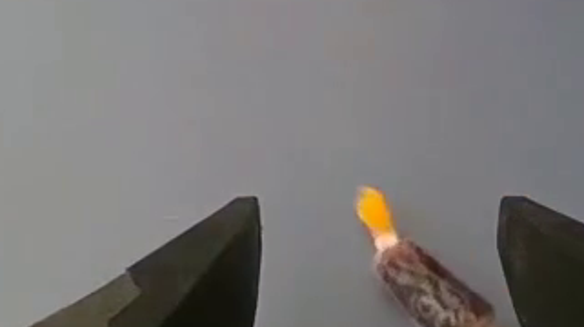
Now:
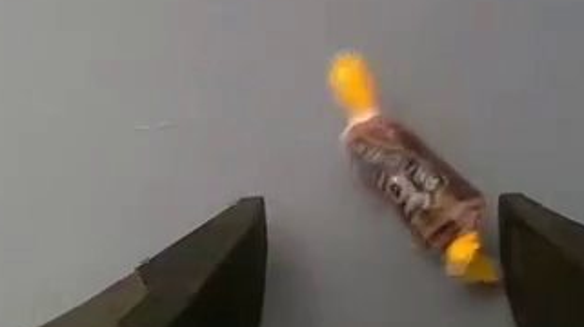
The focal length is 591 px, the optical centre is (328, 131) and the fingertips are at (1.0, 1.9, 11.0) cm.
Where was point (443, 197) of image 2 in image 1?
[465, 314]
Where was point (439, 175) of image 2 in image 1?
[459, 294]
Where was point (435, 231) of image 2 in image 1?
out of view
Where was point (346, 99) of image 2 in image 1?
[372, 222]
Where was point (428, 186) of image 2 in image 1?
[452, 305]
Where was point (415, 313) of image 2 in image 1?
out of view
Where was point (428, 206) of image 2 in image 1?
[454, 322]
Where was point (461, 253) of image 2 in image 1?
out of view
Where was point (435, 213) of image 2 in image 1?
out of view
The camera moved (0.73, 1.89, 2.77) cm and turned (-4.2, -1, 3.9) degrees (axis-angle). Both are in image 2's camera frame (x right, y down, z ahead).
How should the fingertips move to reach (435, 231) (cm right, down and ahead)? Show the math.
Same point in image 1: out of view, so can't triangulate
Depth ~ 10.3 cm
Right of the camera = (x - centre x) * depth / focal length = (435 - 328) * 10.3 / 591 = 1.9 cm
Down from the camera = (y - centre y) * depth / focal length = (231 - 131) * 10.3 / 591 = 1.7 cm
From the fingertips = (right, down, depth) - fingertips = (1.9, 1.7, 10.3) - (1.0, 1.9, 11.0) = (0.9, -0.2, -0.7) cm
Between the fingers? yes
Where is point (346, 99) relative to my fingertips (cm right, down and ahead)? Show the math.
Same point in image 1: (372, 222)
Lens distortion: small
Corrected for the turn = (372, 222) rotated by (4.2, 1, -3.9) degrees = (387, 175)
Shift in y = 175 - 99 = 76 px
Pixels from centre = 175 - 131 = 44 px
Depth = (focal length * move down - pixels from centre * move ahead) / shift = (591 * 1.89 - 44 * 2.77) / 76 = (1116.99 - 121.88) / 76 = 995.11 / 76 = 13.1 cm
Right of the camera = (x - centre x) * depth / focal length = (346 - 328) * 13.1 / 591 = 0.4 cm
Down from the camera = (y - centre y) * depth / focal length = (99 - 131) * 13.1 / 591 = -0.7 cm
From the fingertips = (right, down, depth) - fingertips = (0.4, -0.7, 13.1) - (1.0, 1.9, 11.0) = (-0.6, -2.6, 2.1) cm
Between the fingers? no
